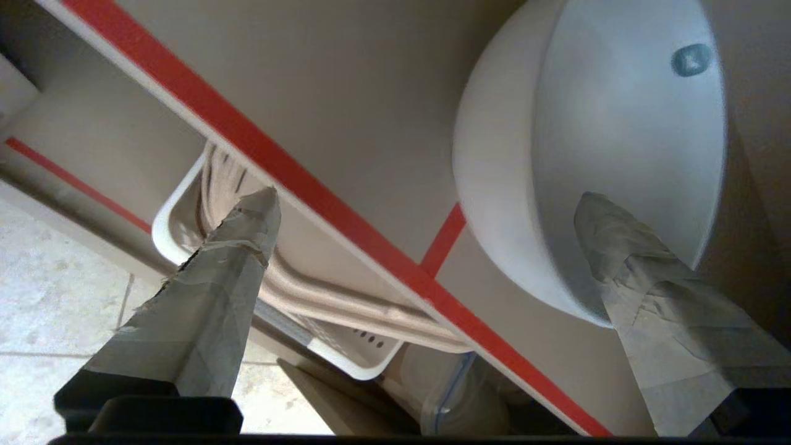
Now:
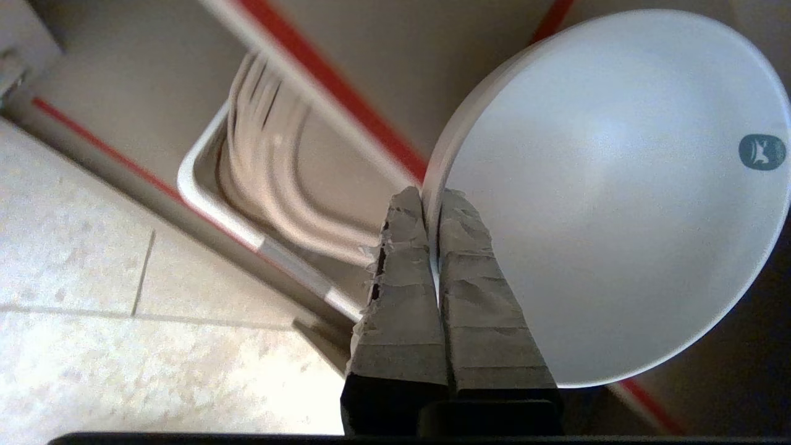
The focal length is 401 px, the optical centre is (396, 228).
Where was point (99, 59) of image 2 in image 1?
[77, 97]
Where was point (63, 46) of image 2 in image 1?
[40, 85]
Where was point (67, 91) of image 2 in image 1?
[43, 130]
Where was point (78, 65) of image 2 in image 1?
[54, 104]
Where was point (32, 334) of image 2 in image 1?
[0, 379]
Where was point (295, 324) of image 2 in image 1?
[279, 361]
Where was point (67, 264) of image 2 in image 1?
[41, 305]
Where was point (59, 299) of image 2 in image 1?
[31, 341]
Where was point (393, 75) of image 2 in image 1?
[365, 166]
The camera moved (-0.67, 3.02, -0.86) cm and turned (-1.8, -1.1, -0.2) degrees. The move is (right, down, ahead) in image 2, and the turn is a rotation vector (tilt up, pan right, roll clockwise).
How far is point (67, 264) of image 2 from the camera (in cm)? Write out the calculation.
Match in image 1: (41, 305)
Lens distortion: small
Without the rotation = (41, 305) rotated by (1.8, 1.1, 0.2) degrees = (56, 290)
Parallax in y = 290 - 264 = 26 px
Pixels from centre = 290 - 228 = 62 px
Depth = (focal length * move down - pixels from centre * move ahead) / parallax = (401 * 3.02 - 62 * (-0.86)) / 26 = (1211.02 - (-53.32)) / 26 = 1264.34 / 26 = 48.6 cm
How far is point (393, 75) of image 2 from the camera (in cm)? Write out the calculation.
Match in image 1: (365, 166)
Lens distortion: small
Without the rotation = (365, 166) rotated by (1.8, 1.1, 0.2) degrees = (373, 153)
Parallax in y = 153 - 75 = 78 px
Pixels from centre = 153 - 228 = -75 px
Depth = (focal length * move down - pixels from centre * move ahead) / parallax = (401 * 3.02 - (-75) * (-0.86)) / 78 = (1211.02 - 64.5) / 78 = 1146.52 / 78 = 14.7 cm
